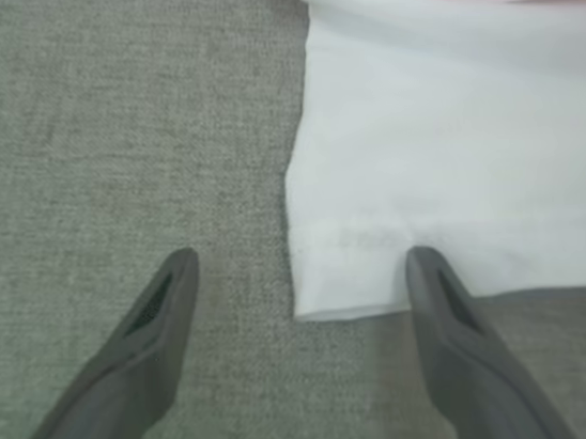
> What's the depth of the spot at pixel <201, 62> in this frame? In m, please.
0.139 m
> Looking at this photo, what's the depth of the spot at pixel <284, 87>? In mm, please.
137 mm
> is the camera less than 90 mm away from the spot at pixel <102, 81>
nope
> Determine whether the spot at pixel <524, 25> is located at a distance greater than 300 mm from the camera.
nope
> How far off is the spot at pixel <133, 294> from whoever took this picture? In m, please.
0.107 m
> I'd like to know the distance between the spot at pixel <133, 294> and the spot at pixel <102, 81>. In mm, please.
58 mm
